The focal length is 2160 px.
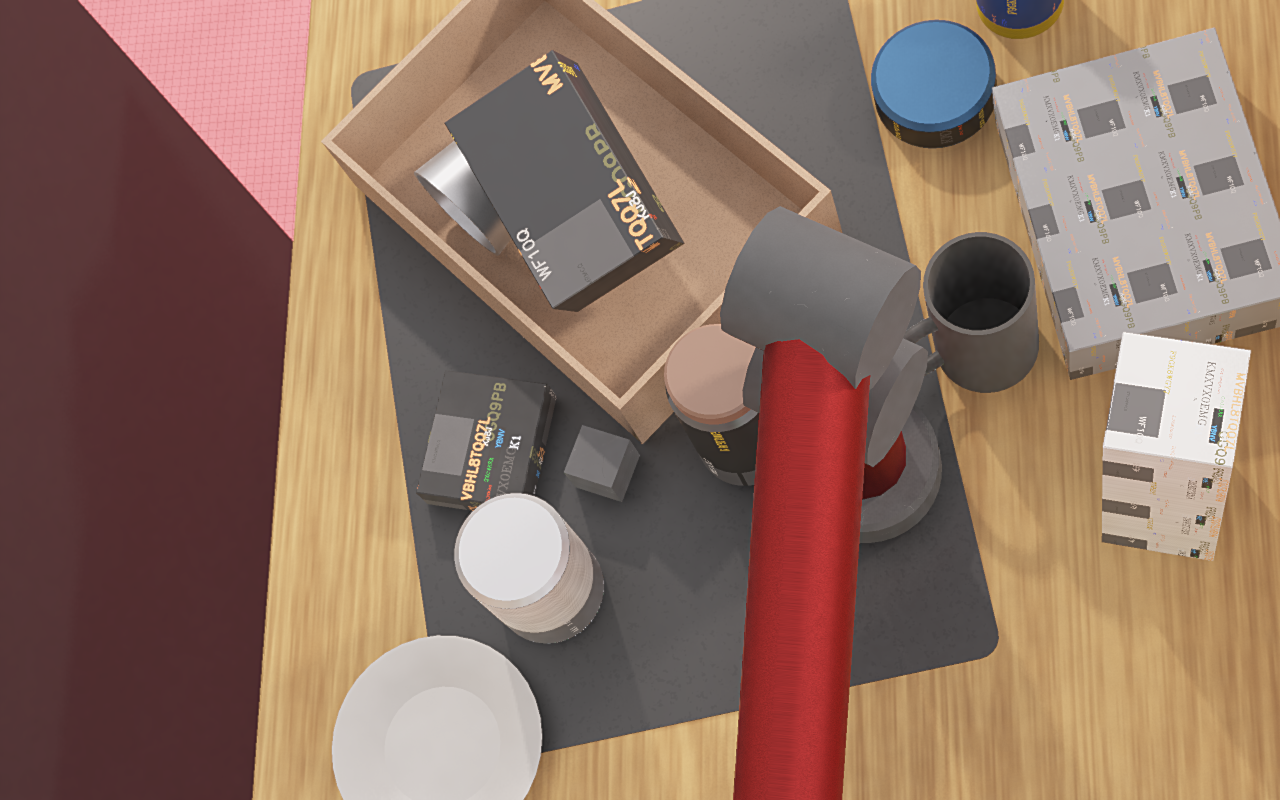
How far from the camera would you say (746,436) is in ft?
4.403

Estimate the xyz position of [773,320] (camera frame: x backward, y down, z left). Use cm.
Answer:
(-112.9, -4.2, -7.0)

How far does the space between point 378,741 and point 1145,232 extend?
23.63 inches

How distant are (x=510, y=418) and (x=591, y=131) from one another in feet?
0.669

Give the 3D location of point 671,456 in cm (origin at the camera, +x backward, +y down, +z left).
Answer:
(-145.6, 3.8, -2.1)

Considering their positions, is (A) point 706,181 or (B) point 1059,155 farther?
(A) point 706,181

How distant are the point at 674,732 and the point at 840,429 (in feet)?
1.140

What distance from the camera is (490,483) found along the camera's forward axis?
144.4 cm

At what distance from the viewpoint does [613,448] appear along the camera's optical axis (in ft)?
4.687

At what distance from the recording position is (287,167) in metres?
2.297

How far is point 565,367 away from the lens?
1448 millimetres

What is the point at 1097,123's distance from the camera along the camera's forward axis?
1.414 metres

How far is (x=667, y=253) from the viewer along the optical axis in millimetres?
1441

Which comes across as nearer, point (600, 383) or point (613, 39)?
point (600, 383)

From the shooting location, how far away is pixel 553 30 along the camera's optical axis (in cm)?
157.6

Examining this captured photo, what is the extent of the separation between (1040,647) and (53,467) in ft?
2.467

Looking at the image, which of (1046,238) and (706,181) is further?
(706,181)
